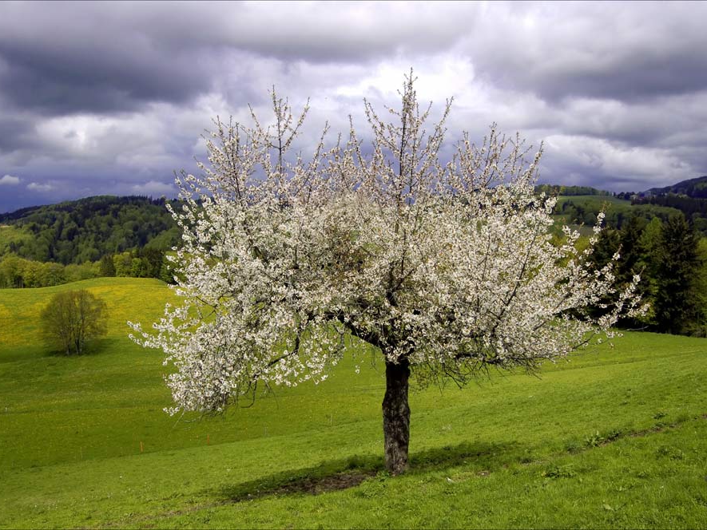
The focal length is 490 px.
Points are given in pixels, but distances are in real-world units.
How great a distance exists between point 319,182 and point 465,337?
793 cm

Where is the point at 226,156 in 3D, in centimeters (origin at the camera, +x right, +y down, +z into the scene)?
(-455, -388, 1763)

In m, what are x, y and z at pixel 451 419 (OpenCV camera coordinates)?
(6.45, 10.15, 32.36)

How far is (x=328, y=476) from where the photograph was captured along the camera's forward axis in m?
20.8

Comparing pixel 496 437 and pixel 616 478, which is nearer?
pixel 616 478

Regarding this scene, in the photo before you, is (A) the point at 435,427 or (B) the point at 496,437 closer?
(B) the point at 496,437

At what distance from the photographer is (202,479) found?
86.4 ft

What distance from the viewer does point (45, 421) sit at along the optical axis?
46515 millimetres

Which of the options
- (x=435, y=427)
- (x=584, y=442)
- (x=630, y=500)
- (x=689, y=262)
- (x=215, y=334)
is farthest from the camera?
(x=689, y=262)

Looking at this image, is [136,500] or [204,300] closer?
[204,300]

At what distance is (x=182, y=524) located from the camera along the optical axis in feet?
54.1

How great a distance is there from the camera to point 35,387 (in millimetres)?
61621

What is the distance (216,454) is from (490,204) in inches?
1052

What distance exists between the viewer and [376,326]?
16236 mm

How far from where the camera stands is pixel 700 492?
12768mm

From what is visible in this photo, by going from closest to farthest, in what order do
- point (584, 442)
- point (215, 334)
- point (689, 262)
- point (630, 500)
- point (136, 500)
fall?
point (630, 500) < point (215, 334) < point (584, 442) < point (136, 500) < point (689, 262)

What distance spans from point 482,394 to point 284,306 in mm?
30264

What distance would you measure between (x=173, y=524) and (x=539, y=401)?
940 inches

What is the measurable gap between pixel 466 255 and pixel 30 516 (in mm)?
24265

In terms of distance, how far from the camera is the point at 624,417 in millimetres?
22196

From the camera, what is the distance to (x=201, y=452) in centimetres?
3498

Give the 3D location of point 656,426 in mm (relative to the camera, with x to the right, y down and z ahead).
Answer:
(11866, 6336, 19320)

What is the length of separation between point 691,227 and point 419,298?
78244 mm
